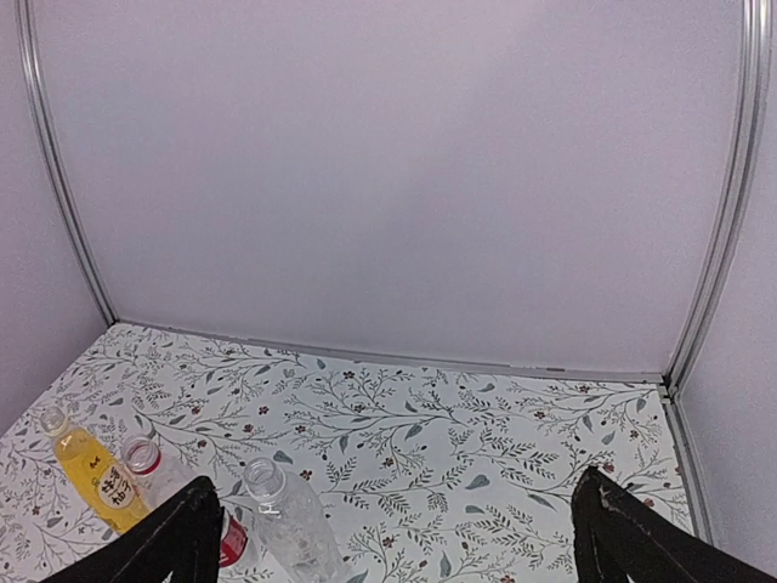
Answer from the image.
**Question:** What's the left-right and up-down distance between where the gripper is pointing and the plain bottle @ (298, 535)?
**Answer:** Left by 73 millimetres; down by 205 millimetres.

**Question:** Required end-effector translation to the yellow bottle @ (98, 476)?
**Answer:** Left by 300 millimetres; down by 224 millimetres; forward by 149 millimetres.

**Question:** Would a 70 millimetres advance of the TCP along its approach vector fall short of the plain bottle @ (298, 535)? (Y/N)
**Answer:** Y.

